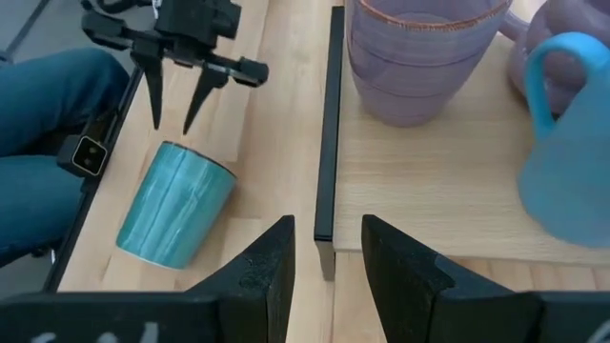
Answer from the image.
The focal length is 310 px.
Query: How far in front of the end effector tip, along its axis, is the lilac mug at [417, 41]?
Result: 3.2in.
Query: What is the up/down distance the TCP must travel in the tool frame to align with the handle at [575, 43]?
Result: That's 2.5in up, gripper frame.
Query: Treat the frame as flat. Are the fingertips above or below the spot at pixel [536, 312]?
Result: In the frame, the fingertips are above the spot at pixel [536, 312].
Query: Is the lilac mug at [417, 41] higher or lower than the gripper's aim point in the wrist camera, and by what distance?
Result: Moving 2.5in up aligns it.
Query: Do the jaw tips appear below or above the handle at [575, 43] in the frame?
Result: In the frame, the jaw tips are below the handle at [575, 43].
